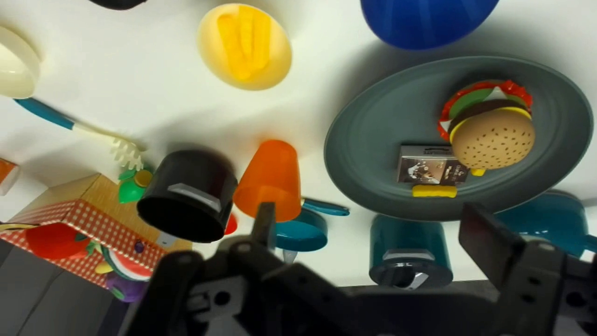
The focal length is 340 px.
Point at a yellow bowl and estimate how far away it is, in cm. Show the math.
Pixel: (280, 58)
Edges: (197, 46), (290, 46)
Size in the image = 290 - 197 = 93 px
True size ~ 8.2 cm
Distance from the camera = focal length * true size / size in the image = 340 * 8.2 / 93 = 30.0 cm
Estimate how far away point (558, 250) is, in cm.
11.3
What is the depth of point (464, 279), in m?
0.735
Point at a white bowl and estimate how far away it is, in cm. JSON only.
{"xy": [18, 52], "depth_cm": 34.4}
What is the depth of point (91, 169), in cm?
53.5
